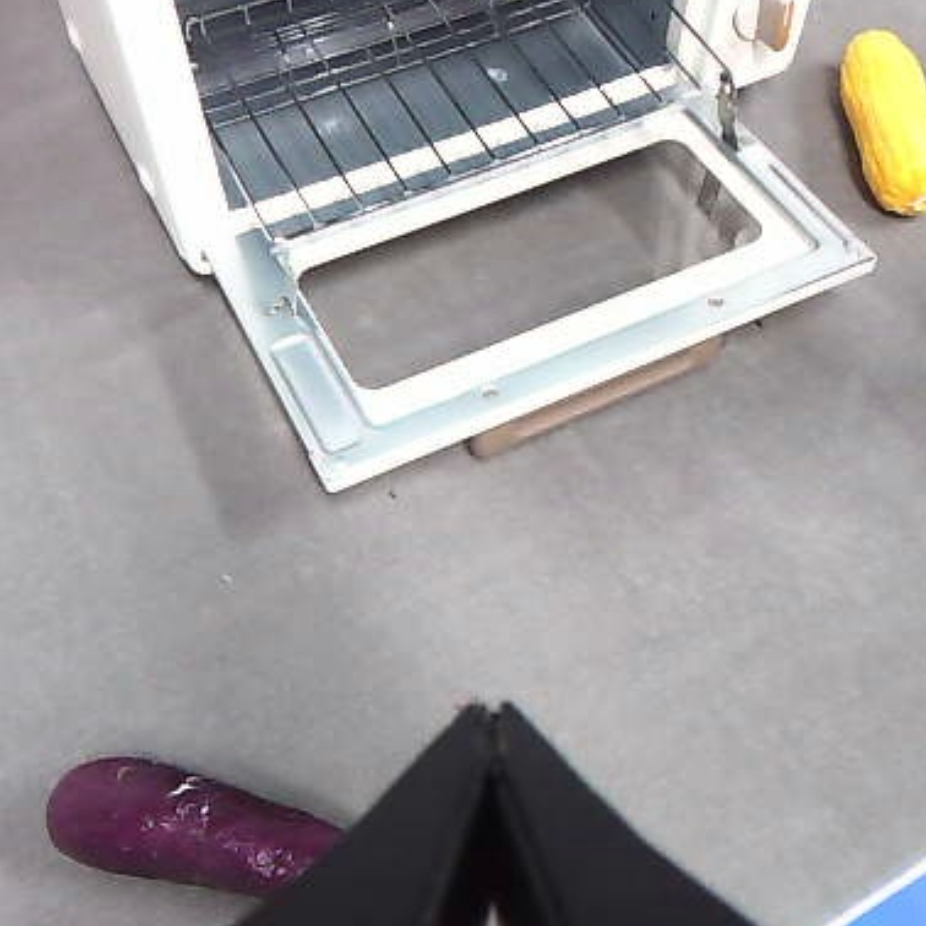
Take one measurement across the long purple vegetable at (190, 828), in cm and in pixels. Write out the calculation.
Actual size ≈ 3.8 cm
Edge pixels: (179, 883), (202, 778)
Size in the image = √((202 − 179)² + (883 − 778)²) = 107 px
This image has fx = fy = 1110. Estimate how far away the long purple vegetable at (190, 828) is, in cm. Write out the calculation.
Distance from the camera = focal length × actual size ÷ size in the image = 1110 × 3.8 ÷ 107 = 39.4 cm
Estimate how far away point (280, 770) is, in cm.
45.9
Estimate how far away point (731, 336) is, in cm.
57.7
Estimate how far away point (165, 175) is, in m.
0.51
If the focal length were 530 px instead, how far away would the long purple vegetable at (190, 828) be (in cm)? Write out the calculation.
Distance from the camera = focal length × actual size ÷ size in the image = 530 × 3.8 ÷ 107 = 18.8 cm
